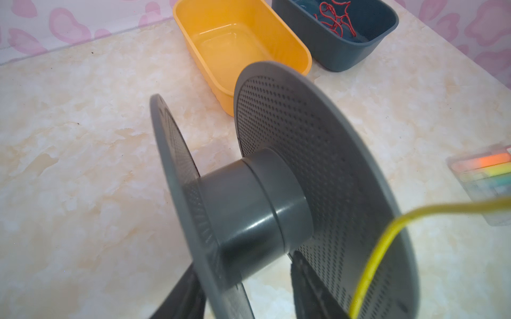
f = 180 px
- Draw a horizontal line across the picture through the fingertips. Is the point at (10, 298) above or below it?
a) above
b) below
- b) below
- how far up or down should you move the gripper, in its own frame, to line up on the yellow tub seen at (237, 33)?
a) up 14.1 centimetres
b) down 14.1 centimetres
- a) up 14.1 centimetres
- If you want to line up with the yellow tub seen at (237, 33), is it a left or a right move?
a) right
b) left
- b) left
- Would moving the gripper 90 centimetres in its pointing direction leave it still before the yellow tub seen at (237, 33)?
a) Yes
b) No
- b) No
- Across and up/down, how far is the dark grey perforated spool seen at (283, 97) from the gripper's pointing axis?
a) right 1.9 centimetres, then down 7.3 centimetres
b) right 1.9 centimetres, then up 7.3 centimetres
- b) right 1.9 centimetres, then up 7.3 centimetres
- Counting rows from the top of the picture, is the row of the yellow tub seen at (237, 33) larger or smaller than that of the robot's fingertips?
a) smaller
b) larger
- a) smaller
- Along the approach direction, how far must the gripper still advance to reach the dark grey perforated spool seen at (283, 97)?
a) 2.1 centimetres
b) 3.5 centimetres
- b) 3.5 centimetres
